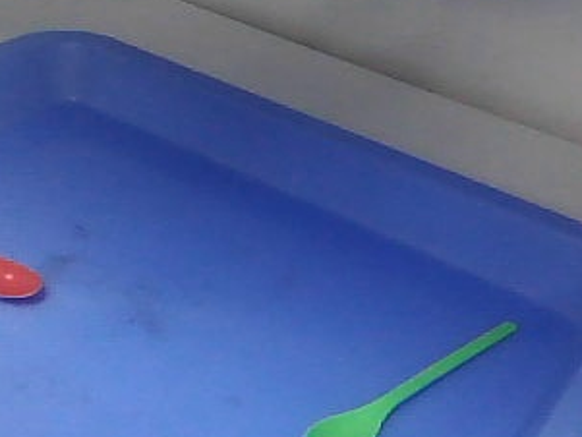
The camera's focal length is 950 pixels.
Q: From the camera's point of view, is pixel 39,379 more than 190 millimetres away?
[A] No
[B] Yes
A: B
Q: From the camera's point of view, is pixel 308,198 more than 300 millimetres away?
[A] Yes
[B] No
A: A
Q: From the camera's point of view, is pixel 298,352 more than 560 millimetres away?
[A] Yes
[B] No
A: B
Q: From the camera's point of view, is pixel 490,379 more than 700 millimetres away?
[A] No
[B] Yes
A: A
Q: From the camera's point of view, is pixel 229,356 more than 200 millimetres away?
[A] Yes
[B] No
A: A
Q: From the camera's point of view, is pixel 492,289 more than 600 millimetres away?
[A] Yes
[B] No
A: B
